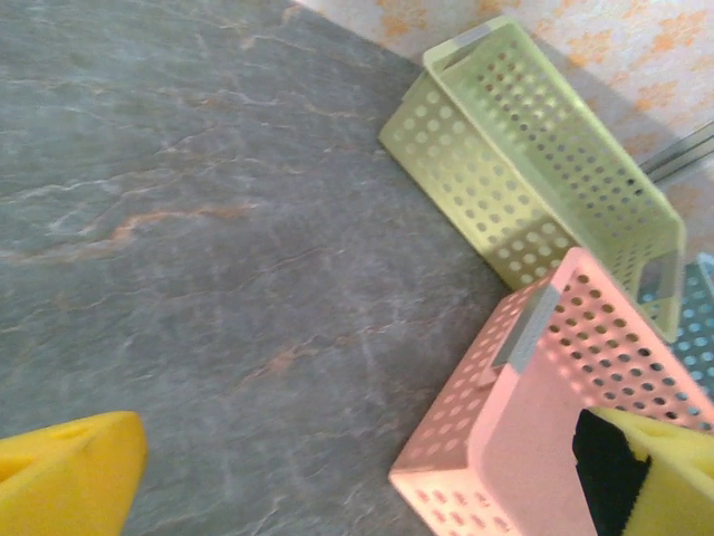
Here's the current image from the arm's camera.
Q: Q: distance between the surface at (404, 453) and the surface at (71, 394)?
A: The distance is about 0.179 m.
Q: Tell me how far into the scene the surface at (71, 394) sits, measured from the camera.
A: Close to 0.197 m.
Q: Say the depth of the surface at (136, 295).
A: Looks like 0.227 m.
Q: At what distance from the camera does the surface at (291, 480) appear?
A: It's roughly 0.231 m from the lens.
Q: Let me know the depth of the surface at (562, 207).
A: Estimated at 0.510 m.
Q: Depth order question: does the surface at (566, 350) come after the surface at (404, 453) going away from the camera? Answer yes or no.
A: Yes.
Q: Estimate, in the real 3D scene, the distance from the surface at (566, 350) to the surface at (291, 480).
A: Roughly 0.257 m.
